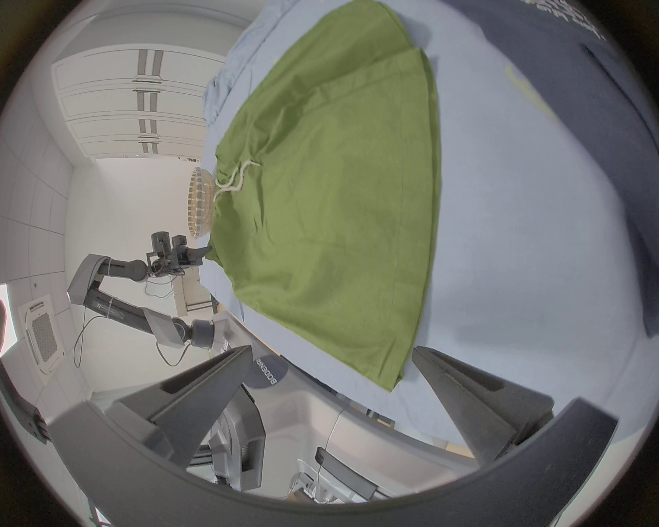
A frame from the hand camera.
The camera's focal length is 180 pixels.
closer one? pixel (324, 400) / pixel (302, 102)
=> pixel (302, 102)
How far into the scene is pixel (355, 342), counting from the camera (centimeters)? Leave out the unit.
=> 15.0
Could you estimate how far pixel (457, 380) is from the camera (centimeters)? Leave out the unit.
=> 5.1
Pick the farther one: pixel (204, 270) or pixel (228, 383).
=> pixel (204, 270)
